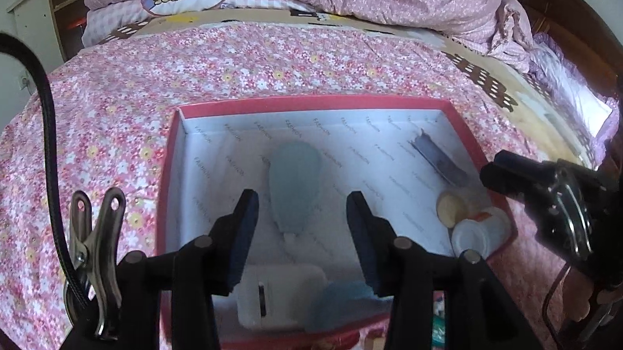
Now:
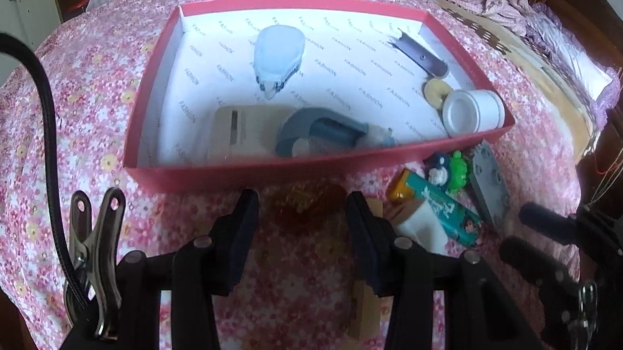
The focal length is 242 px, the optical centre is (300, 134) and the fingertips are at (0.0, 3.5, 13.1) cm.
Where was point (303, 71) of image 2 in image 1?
[321, 204]
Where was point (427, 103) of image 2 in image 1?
[439, 222]
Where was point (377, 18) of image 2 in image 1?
[396, 112]
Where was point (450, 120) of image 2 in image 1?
[458, 245]
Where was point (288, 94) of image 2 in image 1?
[308, 236]
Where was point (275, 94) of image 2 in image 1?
[295, 242]
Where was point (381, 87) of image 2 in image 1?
[397, 212]
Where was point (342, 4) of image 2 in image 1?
[360, 101]
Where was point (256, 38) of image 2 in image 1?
[268, 152]
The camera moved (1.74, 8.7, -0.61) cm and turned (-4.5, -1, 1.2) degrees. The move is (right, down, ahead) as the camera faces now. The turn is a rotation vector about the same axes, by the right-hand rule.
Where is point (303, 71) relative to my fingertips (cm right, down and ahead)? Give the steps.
Same point in image 1: (321, 204)
Lens distortion: small
Without the rotation = (321, 204) rotated by (4.5, 1, -1.2) degrees = (326, 183)
Disparity in y = 183 - 71 = 112 px
Pixels from centre = 183 - 134 = 49 px
Depth = (focal length × move down - pixels from centre × move ahead) / disparity = (242 × 8.7 - 49 × (-0.61)) / 112 = (2105.4 - (-29.89)) / 112 = 2135.29 / 112 = 19.1 cm
Right of the camera = (x - centre x) × depth / focal length = (303 - 300) × 19.1 / 242 = 0.2 cm
Down from the camera = (y - centre y) × depth / focal length = (71 - 134) × 19.1 / 242 = -5.0 cm
From the fingertips = (right, down, depth) - fingertips = (0.2, -5.0, 19.1) - (0.0, 3.5, 13.1) = (0.2, -8.5, 6.0) cm
Would closing now pinch that exact spot? no
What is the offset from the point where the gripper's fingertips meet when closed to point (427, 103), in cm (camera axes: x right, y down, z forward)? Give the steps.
Same point in image 1: (439, 222)
Lens distortion: too large to triangulate
Depth ≈ 18.5 cm
Right of the camera ≈ 10.9 cm
Down from the camera ≈ -2.6 cm
From the fingertips = (right, down, depth) - fingertips = (10.9, -2.6, 18.5) - (0.0, 3.5, 13.1) = (10.9, -6.1, 5.4) cm
Would closing now pinch that exact spot? no
